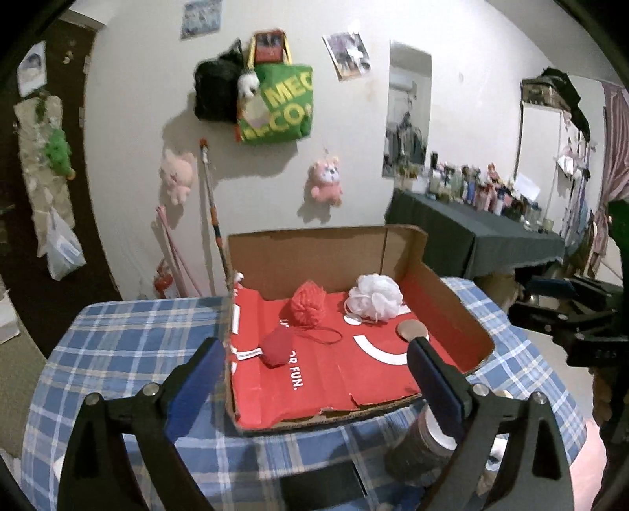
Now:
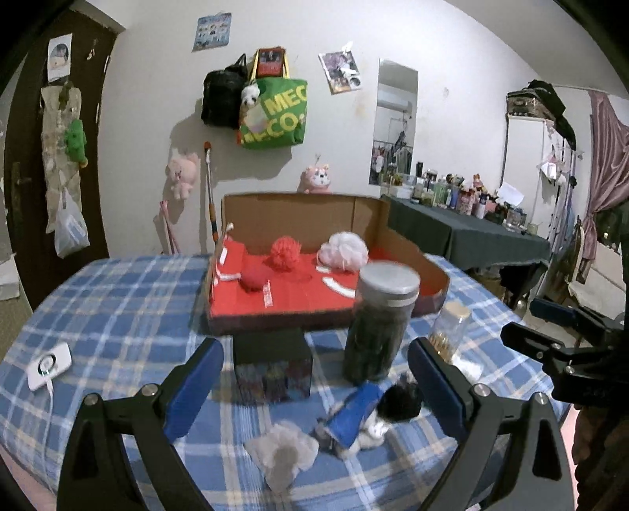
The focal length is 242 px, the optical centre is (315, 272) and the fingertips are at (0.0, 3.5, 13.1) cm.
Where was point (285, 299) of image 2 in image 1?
[316, 375]
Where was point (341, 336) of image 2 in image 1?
[383, 425]
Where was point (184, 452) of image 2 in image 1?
out of view
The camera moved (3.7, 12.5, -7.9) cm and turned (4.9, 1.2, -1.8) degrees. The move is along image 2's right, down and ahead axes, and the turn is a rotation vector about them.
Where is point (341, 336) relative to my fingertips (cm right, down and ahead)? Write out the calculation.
Same point in image 1: (383, 425)
Lens distortion: too large to triangulate
Estimated depth ≈ 31.4 cm
Right of the camera ≈ 3.5 cm
Down from the camera ≈ 8.5 cm
From the fingertips = (right, down, depth) - fingertips = (3.5, 8.5, 31.4) - (0.0, 3.5, 13.1) = (3.5, 5.0, 18.3) cm
Between the fingers? no
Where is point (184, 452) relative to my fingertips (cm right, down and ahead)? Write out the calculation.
Same point in image 1: out of view, so can't triangulate
Estimated depth ≈ 14.5 cm
Right of the camera ≈ -11.6 cm
Down from the camera ≈ 15.9 cm
From the fingertips = (right, down, depth) - fingertips = (-11.6, 15.9, 14.5) - (0.0, 3.5, 13.1) = (-11.6, 12.4, 1.4) cm
Between the fingers? no
